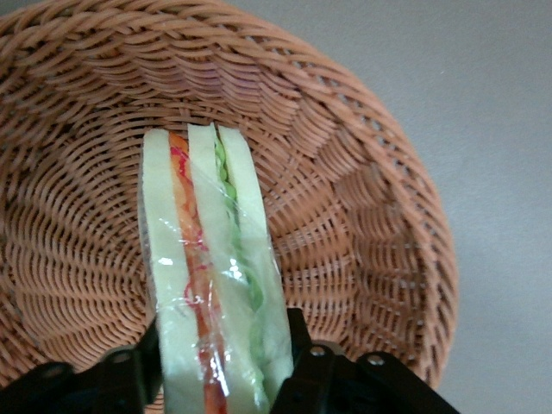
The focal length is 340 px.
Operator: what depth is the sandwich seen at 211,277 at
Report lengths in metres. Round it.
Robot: 0.13 metres
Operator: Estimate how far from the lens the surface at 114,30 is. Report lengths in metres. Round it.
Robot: 0.14 metres
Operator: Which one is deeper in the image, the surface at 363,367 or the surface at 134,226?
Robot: The surface at 134,226
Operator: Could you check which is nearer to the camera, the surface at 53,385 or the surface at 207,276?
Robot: The surface at 53,385
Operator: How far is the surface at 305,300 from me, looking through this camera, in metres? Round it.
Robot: 0.20 metres
